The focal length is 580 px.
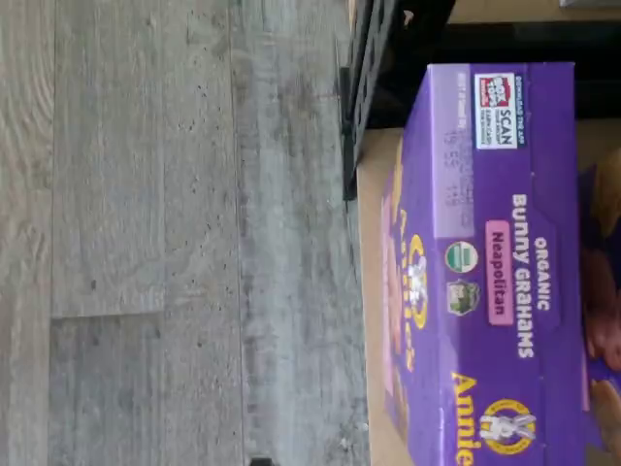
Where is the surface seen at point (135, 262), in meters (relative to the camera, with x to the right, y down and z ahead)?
(-0.141, 0.015, 0.450)

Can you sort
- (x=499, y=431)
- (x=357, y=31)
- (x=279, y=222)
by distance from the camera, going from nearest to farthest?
(x=499, y=431)
(x=357, y=31)
(x=279, y=222)

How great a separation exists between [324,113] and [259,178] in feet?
0.25

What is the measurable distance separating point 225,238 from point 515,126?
304 mm

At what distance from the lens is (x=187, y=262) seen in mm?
451

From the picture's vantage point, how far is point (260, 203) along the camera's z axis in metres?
0.46

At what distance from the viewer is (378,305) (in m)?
0.37

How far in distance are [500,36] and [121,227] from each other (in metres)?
0.30

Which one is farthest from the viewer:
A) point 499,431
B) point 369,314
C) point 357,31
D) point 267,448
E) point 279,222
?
point 279,222

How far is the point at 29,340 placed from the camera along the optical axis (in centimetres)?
43.9

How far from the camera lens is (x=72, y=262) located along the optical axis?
0.45m

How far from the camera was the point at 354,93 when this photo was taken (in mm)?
391

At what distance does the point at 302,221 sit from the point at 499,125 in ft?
0.93

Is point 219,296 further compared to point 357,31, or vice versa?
point 219,296

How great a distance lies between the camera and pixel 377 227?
0.38m

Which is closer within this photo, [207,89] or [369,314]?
[369,314]

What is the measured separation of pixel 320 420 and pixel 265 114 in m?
0.24

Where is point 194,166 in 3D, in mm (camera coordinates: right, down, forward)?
(-98, -61, 464)

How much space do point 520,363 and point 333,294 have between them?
0.921 ft

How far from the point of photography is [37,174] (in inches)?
18.12

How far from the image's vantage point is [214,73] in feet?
1.56

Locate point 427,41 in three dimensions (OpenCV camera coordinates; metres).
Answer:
(0.055, -0.102, 0.296)

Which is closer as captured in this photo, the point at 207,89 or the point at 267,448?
the point at 267,448
